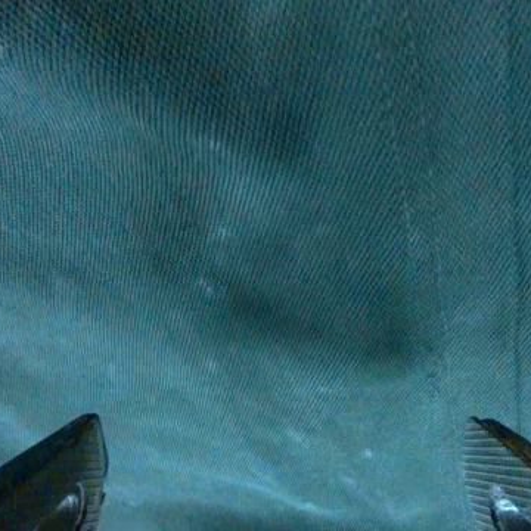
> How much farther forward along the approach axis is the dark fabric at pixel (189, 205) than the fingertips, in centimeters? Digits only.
1.8
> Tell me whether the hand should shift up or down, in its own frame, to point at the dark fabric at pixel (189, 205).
up
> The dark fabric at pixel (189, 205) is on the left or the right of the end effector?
left
